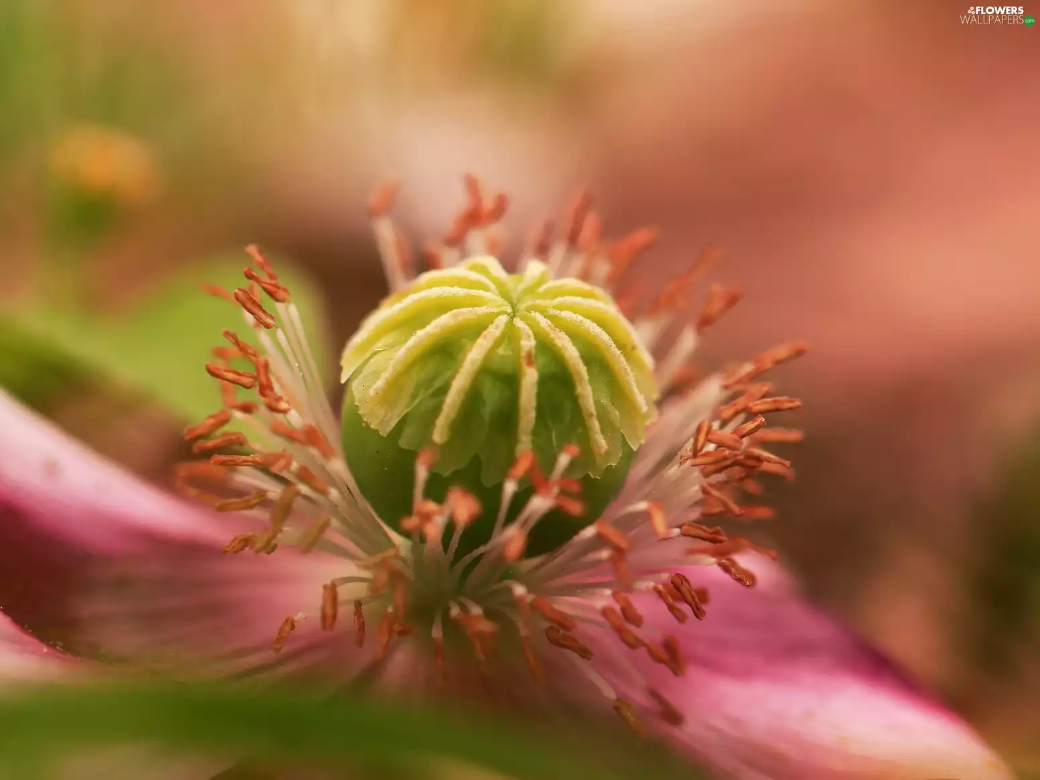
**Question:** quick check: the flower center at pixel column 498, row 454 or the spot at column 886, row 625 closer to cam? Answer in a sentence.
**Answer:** Of the flower center at pixel column 498, row 454 and the spot at column 886, row 625, the one in front from the camera's view is the flower center at pixel column 498, row 454.

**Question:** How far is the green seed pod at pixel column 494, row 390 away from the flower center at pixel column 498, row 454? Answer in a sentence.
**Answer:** The distance of the green seed pod at pixel column 494, row 390 from the flower center at pixel column 498, row 454 is about 0.3 cm.

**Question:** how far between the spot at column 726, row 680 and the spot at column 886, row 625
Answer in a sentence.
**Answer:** Taking depth into account, the spot at column 726, row 680 and the spot at column 886, row 625 are 3.3 cm apart.

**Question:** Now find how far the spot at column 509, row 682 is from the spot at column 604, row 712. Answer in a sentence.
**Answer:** The spot at column 604, row 712 and the spot at column 509, row 682 sit about 0.5 cm from each other.

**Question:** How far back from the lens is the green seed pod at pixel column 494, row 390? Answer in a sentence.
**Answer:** From where the picture was taken, the green seed pod at pixel column 494, row 390 is about 9.2 cm away.

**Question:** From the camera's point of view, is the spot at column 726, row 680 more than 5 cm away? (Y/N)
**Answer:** Y

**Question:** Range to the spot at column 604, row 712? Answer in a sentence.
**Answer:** The z-distance from the camera to the spot at column 604, row 712 is 9.3 cm.

